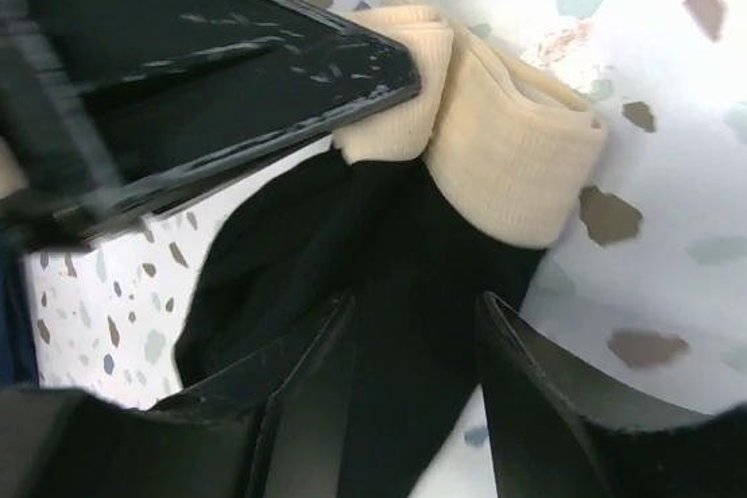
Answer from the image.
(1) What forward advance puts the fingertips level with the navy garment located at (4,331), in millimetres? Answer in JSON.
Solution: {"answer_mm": 111}
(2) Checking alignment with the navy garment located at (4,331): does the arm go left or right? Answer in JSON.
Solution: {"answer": "left"}
